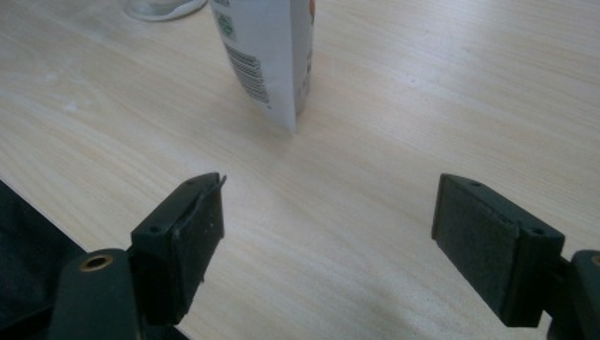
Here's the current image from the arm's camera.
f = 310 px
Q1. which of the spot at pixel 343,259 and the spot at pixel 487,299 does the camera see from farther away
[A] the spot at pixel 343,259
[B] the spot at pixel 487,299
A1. [A] the spot at pixel 343,259

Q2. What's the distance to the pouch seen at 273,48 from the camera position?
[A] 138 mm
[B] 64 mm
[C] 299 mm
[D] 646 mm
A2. [A] 138 mm

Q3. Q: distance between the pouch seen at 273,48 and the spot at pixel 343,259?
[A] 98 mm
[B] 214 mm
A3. [A] 98 mm

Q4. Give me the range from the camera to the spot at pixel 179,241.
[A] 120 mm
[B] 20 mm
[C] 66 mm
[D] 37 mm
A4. [C] 66 mm

